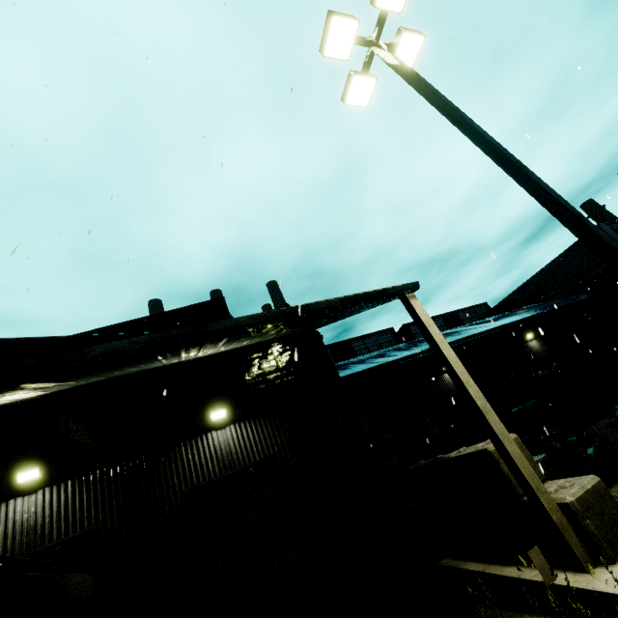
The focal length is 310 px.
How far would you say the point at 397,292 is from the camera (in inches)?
278

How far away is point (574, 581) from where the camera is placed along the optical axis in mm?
4766

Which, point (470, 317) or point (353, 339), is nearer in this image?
point (353, 339)

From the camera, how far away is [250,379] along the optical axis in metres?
11.4

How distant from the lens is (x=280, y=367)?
11961 mm

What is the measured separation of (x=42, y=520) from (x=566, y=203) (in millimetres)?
12998

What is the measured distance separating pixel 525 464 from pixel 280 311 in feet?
17.2

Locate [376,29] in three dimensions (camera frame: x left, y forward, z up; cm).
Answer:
(-142, 654, 591)

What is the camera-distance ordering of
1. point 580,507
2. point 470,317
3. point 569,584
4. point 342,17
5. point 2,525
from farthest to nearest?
point 470,317
point 2,525
point 342,17
point 580,507
point 569,584

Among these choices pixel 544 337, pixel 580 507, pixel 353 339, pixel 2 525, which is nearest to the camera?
pixel 580 507

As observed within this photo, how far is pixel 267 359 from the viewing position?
12.0 m

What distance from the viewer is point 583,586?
180 inches

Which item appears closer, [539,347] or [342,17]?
[342,17]

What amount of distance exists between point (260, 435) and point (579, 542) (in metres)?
8.09

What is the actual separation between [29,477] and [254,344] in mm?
7078

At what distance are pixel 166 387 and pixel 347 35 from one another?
1087cm

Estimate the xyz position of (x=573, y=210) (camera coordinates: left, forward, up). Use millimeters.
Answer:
(-3509, 4105, 1302)

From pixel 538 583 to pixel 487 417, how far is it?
8.77 ft

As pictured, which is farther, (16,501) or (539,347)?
(539,347)

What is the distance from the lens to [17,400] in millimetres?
8289

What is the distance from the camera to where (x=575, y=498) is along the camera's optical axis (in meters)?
5.12

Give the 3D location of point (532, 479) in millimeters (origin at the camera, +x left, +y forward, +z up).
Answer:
(-3922, 5422, -2991)

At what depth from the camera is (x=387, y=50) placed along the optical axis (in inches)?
251
